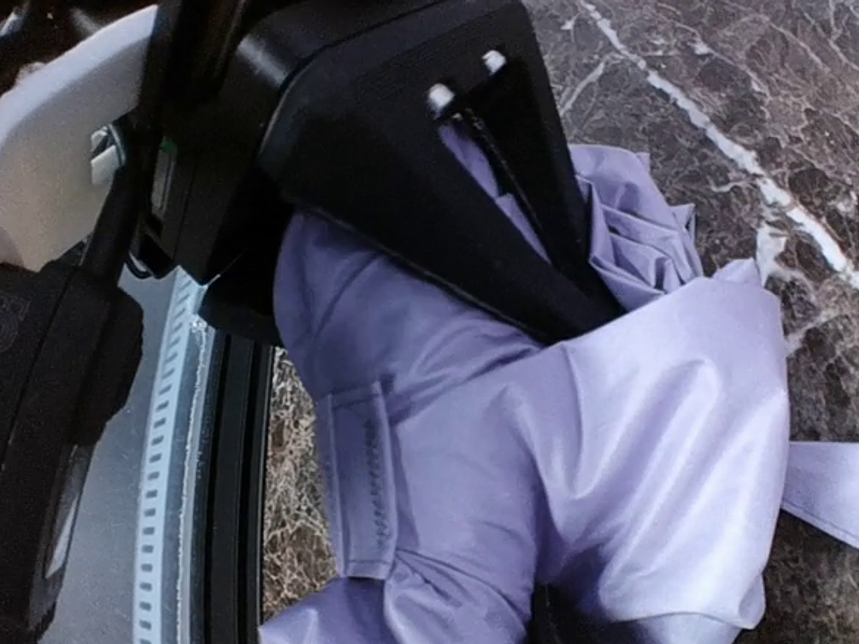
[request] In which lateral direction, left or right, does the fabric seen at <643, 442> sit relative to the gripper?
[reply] right
